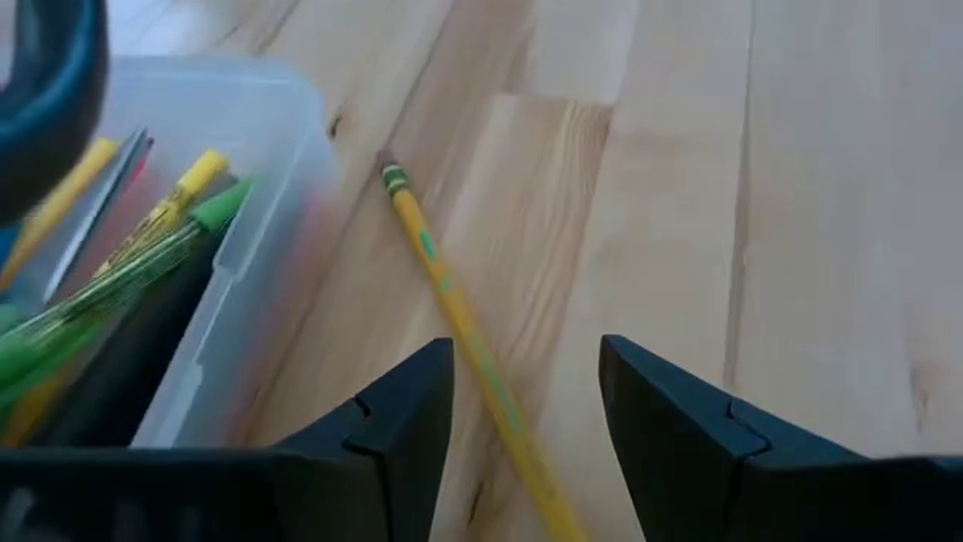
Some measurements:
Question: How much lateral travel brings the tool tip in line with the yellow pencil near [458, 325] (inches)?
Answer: Left 0.7 inches.

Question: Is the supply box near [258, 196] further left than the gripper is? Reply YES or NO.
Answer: YES.

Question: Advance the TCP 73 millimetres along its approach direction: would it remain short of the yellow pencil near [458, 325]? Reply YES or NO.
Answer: NO.

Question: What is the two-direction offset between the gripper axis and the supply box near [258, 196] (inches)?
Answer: Left 2.9 inches, up 1.2 inches.

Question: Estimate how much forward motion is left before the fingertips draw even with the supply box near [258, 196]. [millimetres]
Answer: Approx. 38 millimetres.

